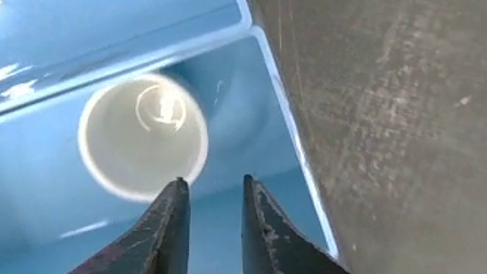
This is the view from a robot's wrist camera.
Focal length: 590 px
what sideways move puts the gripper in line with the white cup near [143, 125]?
Left: 3.0cm
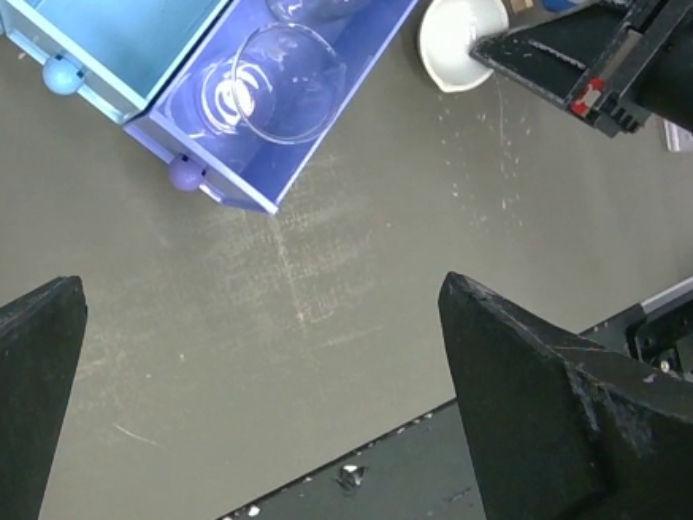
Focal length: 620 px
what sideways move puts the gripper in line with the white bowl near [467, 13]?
Right: 13.1cm
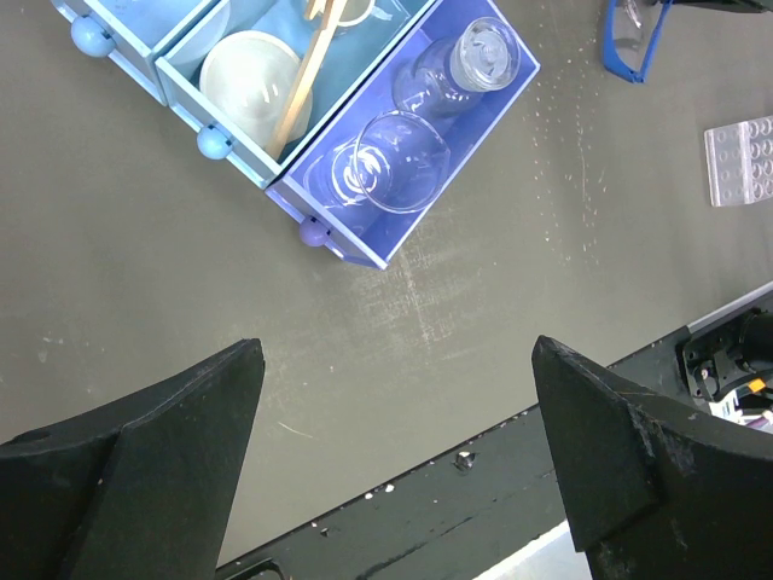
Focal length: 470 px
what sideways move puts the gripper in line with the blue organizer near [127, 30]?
Left: 12.2cm
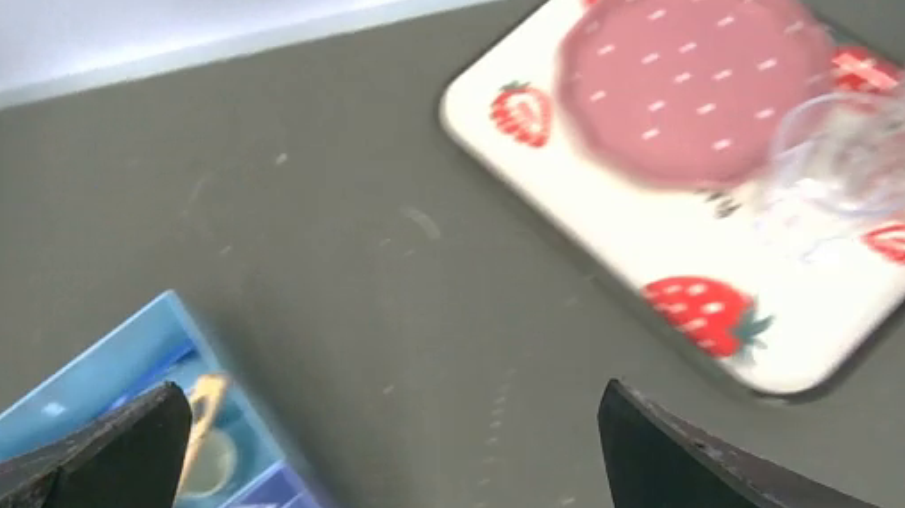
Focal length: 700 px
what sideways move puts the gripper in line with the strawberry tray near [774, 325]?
Right: 24.6cm
